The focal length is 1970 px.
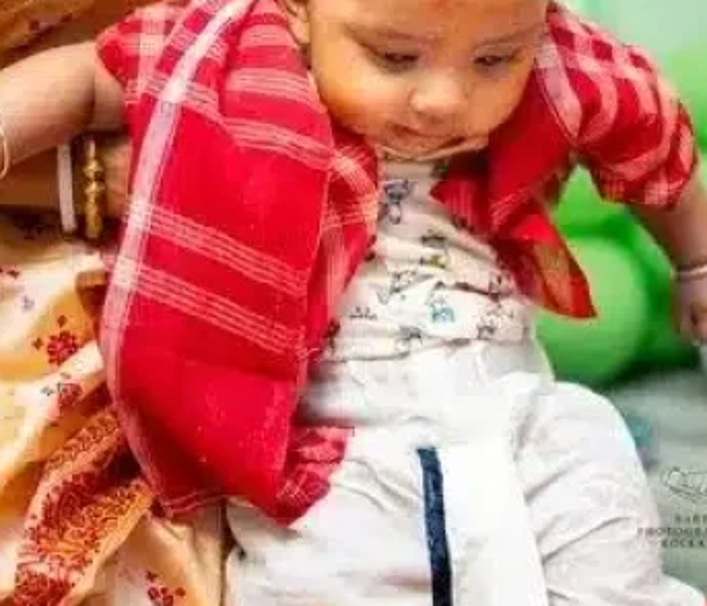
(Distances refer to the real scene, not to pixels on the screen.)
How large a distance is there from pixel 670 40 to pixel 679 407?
0.55 meters

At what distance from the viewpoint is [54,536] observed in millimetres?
1093

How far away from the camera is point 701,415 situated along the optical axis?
2115 millimetres

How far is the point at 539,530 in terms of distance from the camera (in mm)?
1055

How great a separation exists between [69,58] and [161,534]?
0.28m

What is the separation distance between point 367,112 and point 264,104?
58 millimetres

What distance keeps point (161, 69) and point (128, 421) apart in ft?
0.64

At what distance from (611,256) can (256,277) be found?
1.14 m

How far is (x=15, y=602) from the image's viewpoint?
107 cm

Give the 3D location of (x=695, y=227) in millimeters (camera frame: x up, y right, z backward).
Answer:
(48, 219, -1260)

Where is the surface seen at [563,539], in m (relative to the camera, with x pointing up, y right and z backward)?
(-0.13, 0.11, -1.05)

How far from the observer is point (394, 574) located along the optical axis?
1.03 meters

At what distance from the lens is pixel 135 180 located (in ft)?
3.50

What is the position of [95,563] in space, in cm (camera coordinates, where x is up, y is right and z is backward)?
(-14, -14, -109)

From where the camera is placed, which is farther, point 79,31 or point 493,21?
point 79,31

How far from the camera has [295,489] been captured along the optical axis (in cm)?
106

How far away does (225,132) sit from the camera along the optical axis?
3.47 feet

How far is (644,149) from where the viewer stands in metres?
1.19

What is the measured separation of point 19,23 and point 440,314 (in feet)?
0.99
